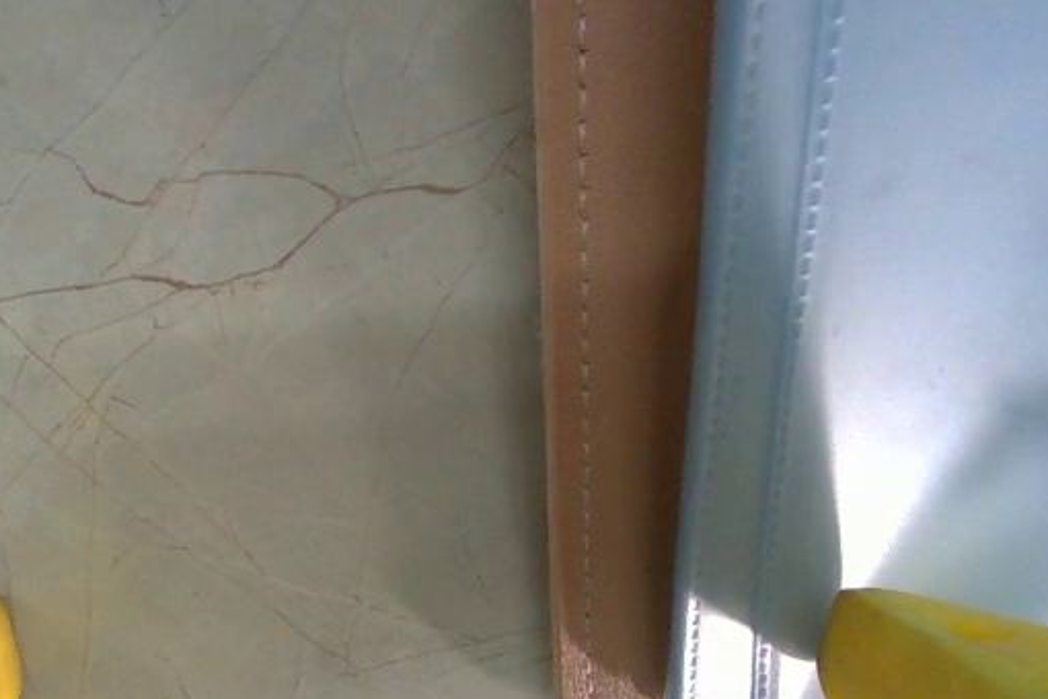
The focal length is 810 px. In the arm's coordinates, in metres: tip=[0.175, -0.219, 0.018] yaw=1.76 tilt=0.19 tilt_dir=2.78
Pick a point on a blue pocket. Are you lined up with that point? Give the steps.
Blue pocket: at (915, 206)
Going straight down, the gripper lands at: (413, 617)
Gap right in the picture ≈ 0.046 m
Gap up in the picture ≈ 0.049 m
Picture right, in the arm's axes = (cos(yaw), sin(yaw)) = (cos(1.76), sin(1.76)) = (-0.188, 0.982)
Picture up, in the arm's axes = (-sin(yaw), cos(yaw)) = (-0.982, -0.188)
Move = gap right · picture right + gap up · picture up = 0.046 · (-0.188, 0.982) + 0.049 · (-0.982, -0.188) = (-0.057, 0.036) m
New position = tip + move = (0.175, -0.219) + (-0.057, 0.036) = (0.118, -0.183) m
Length of the move = √((-0.057)² + 0.036²) = 0.067 m
Lined up (within 0.02 m)? 0.067 ≥ 0.02, so no
